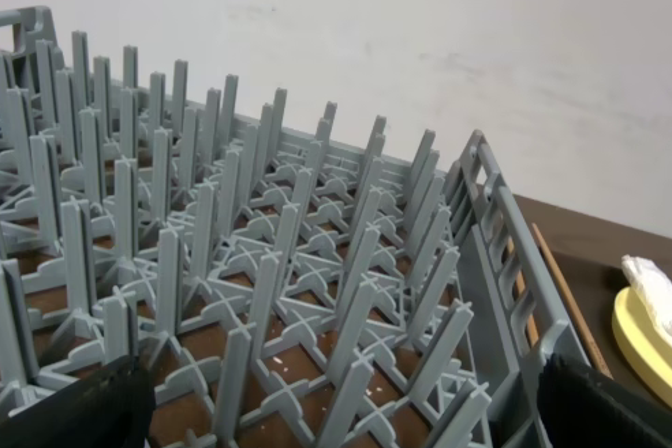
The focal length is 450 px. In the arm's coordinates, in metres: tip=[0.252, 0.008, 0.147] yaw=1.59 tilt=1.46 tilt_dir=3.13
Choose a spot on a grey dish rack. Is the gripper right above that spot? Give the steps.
Grey dish rack: pixel (314, 238)
Where the gripper would land: below the image
Offset right in the image ≈ 0.013 m
Offset up in the image ≈ 0.248 m
Image right, in the arm's axes = (cos(yaw), sin(yaw)) = (cos(1.59), sin(1.59)) = (-0.019, 1.000)
Image up, in the arm's axes = (-sin(yaw), cos(yaw)) = (-1.000, -0.019)
Move = offset right × image right + offset up × image up = 0.013 × (-0.019, 1.000) + 0.248 × (-1.000, -0.019) = (-0.248, 0.008) m
Goal = tip + move = (0.252, 0.008) + (-0.248, 0.008) = (0.004, 0.016) m
Distance to move = √((-0.248)² + 0.008²) = 0.248 m
Lined up (within 0.02 m)? 0.248 ≥ 0.02, so no
